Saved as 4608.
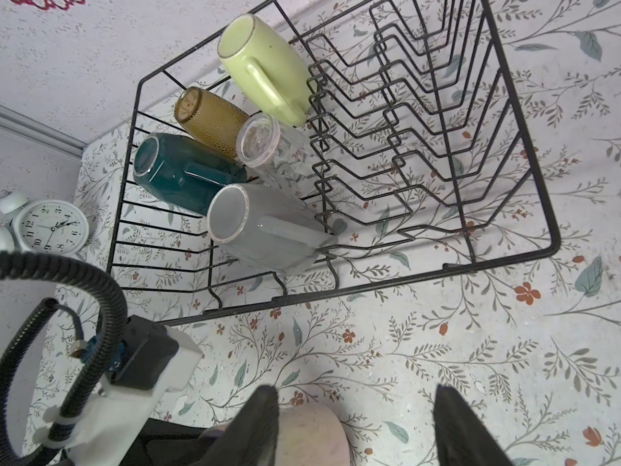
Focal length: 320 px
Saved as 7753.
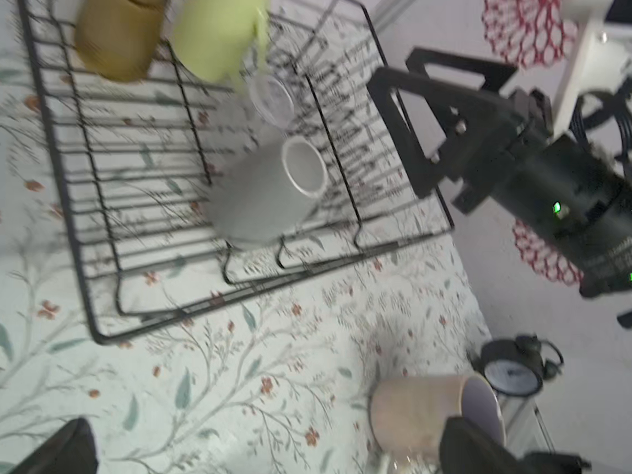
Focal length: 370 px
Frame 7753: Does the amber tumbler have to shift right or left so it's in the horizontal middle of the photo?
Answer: right
